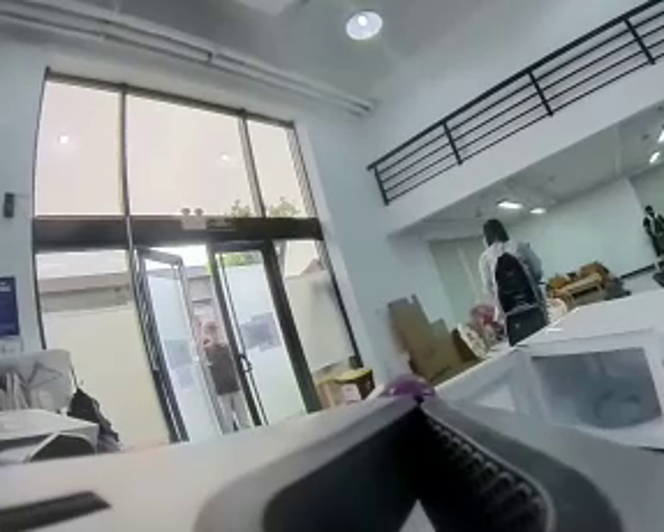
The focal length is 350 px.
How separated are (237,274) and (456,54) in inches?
175.66

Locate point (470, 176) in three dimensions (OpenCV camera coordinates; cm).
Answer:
(199.0, -130.7, 472.2)

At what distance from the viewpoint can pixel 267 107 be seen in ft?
16.836

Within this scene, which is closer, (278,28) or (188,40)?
(188,40)

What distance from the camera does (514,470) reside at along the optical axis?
0.213ft

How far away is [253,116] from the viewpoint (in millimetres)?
5194

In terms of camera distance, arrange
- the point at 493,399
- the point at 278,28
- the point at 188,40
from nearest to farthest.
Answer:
the point at 493,399 < the point at 188,40 < the point at 278,28

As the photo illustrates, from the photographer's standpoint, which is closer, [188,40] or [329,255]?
[188,40]

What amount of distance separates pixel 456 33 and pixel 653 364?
18.770 ft

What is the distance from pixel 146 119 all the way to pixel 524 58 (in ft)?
16.508

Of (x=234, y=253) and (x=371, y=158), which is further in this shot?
(x=371, y=158)

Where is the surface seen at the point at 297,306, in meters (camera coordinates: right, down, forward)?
(-0.464, 0.535, 4.752)

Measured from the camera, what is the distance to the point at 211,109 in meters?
4.760

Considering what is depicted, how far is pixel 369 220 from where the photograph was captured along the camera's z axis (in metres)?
5.511

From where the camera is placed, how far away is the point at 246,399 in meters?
3.899

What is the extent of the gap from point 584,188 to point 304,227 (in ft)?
16.293

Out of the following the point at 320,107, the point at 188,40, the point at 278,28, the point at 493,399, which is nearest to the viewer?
the point at 493,399

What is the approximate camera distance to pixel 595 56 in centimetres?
316.6

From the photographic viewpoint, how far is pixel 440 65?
4791 mm

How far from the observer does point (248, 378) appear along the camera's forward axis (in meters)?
3.981

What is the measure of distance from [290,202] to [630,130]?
494.2cm

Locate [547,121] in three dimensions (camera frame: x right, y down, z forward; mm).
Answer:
(2759, -1920, 3781)

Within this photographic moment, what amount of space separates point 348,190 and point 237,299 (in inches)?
93.65
